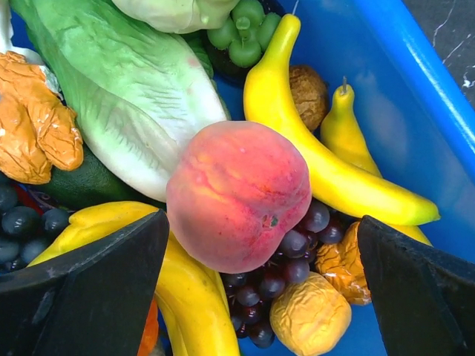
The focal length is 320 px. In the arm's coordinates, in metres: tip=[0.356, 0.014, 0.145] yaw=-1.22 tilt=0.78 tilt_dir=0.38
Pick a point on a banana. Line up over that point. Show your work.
Banana: at (350, 189)
Going straight down, the gripper lands at: (260, 221)
Gap right in the image ~ 0.054 m
Gap up in the image ~ 0.009 m
Image right, in the arm's axes = (cos(yaw), sin(yaw)) = (cos(-1.22), sin(-1.22)) = (0.344, -0.939)
Image up, in the arm's axes = (-sin(yaw), cos(yaw)) = (0.939, 0.344)
Move = gap right * image right + gap up * image up = 0.054 * (0.344, -0.939) + 0.009 * (0.939, 0.344) = (0.027, -0.048) m
Goal = tip + move = (0.356, 0.014) + (0.027, -0.048) = (0.383, -0.034) m
Length of the move = sqrt(0.027**2 + (-0.048)**2) = 0.055 m
Lined up already (within 0.02 m)? 0.055 >= 0.02, so no
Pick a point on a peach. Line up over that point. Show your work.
Peach: at (239, 193)
Going straight down, the gripper lands at: (260, 221)
Gap right in the image ~ -0.009 m
Gap up in the image ~ 0.014 m
Image right, in the arm's axes = (cos(yaw), sin(yaw)) = (cos(-1.22), sin(-1.22)) = (0.344, -0.939)
Image up, in the arm's axes = (-sin(yaw), cos(yaw)) = (0.939, 0.344)
Move = gap right * image right + gap up * image up = -0.009 * (0.344, -0.939) + 0.014 * (0.939, 0.344) = (0.010, 0.013) m
Goal = tip + move = (0.356, 0.014) + (0.010, 0.013) = (0.366, 0.027) m
Length of the move = sqrt(0.010**2 + 0.013**2) = 0.016 m
Lined up already (within 0.02 m)? 0.016 < 0.02, so yes
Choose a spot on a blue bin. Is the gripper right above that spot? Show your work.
Blue bin: at (361, 41)
Going straight down, the gripper lands at: (260, 221)
Gap right in the image ~ 0.053 m
Gap up in the image ~ 0.091 m
Image right, in the arm's axes = (cos(yaw), sin(yaw)) = (cos(-1.22), sin(-1.22)) = (0.344, -0.939)
Image up, in the arm's axes = (-sin(yaw), cos(yaw)) = (0.939, 0.344)
Move = gap right * image right + gap up * image up = 0.053 * (0.344, -0.939) + 0.091 * (0.939, 0.344) = (0.104, -0.018) m
Goal = tip + move = (0.356, 0.014) + (0.104, -0.018) = (0.460, -0.004) m
Length of the move = sqrt(0.104**2 + (-0.018)**2) = 0.106 m
Lined up (within 0.02 m)? 0.106 >= 0.02, so no
